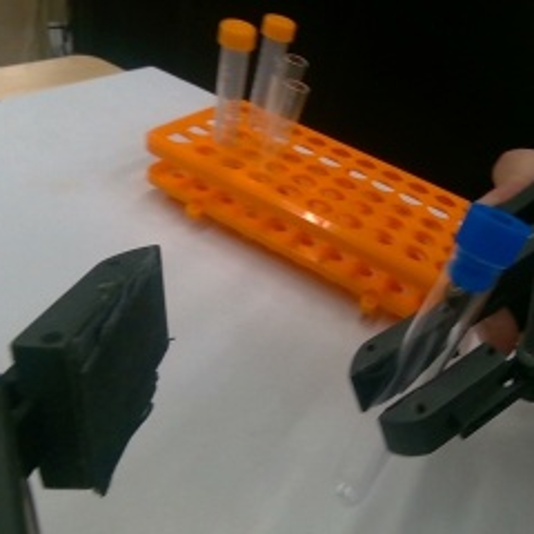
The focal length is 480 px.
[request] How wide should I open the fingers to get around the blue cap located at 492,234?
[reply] 14 millimetres
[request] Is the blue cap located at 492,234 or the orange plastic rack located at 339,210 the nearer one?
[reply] the blue cap
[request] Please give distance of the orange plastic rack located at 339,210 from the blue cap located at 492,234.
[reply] 202 millimetres
